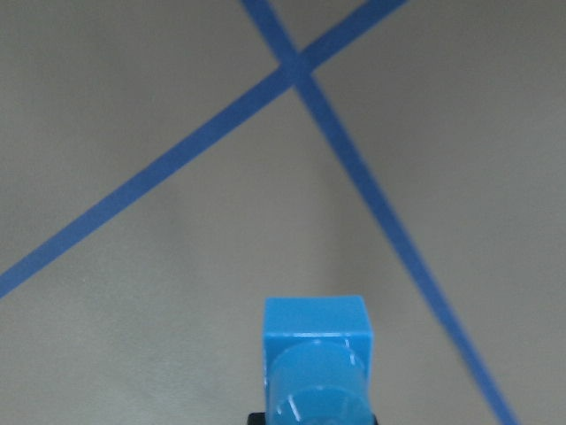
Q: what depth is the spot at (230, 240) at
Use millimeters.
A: About 217 millimeters from the camera.
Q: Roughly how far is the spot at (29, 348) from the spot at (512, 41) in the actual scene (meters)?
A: Straight line: 0.300 meters.
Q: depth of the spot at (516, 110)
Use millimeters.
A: The spot at (516, 110) sits about 195 millimeters away.
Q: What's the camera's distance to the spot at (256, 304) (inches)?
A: Its depth is about 9.0 inches.
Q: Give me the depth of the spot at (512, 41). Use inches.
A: About 7.2 inches.
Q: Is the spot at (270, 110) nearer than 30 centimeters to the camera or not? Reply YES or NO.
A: YES.
